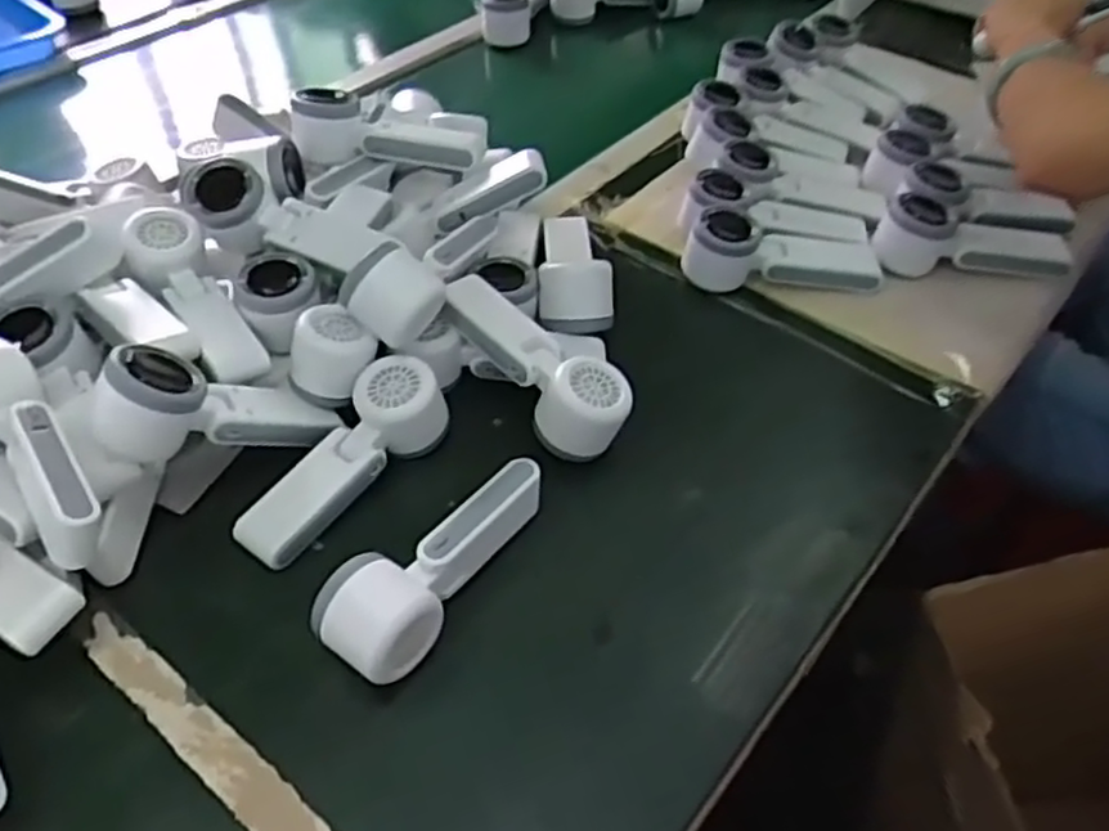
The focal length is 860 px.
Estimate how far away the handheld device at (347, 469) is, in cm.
57.3
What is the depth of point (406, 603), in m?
0.498
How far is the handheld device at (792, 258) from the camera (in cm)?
73.3
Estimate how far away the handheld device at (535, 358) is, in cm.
61.3
